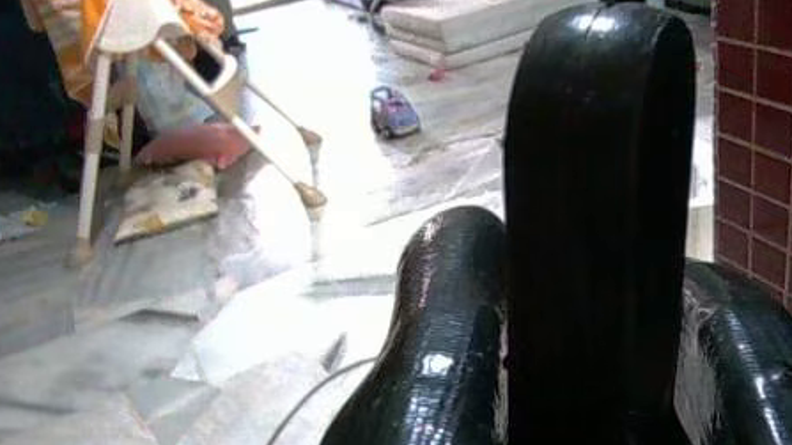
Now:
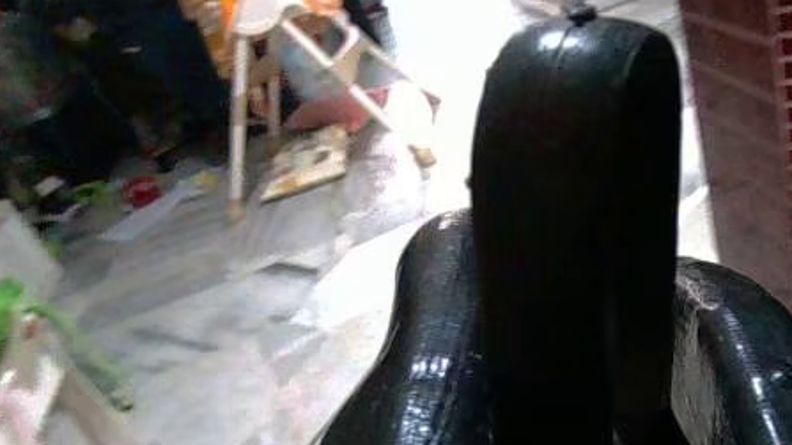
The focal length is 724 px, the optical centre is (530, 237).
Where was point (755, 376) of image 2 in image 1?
on the gripper
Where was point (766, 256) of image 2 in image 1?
[786, 281]
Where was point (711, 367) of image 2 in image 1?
on the gripper
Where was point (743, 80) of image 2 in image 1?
out of view
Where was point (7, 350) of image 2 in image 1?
out of view
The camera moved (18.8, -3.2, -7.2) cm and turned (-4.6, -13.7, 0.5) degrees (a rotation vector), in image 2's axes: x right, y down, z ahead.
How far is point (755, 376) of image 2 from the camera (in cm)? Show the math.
In image 1: it moves with the camera, so can't triangulate
Depth by eye: about 6.6 cm
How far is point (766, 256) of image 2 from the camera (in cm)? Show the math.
In image 1: (786, 281)
Lens distortion: small
Corrected for the turn = (786, 281) rotated by (4.6, 13.7, -0.5) degrees = (1003, 221)
Shift in x = 1003 - 766 = 237 px
Pixels from centre = 1003 - 530 = 473 px
Depth = (focal length * move right - pixels from centre * move ahead) / shift = (724 * 18.8 - 473 * (-7.2)) / 237 = (13611.2 - (-3405.6)) / 237 = 17016.8 / 237 = 71.8 cm
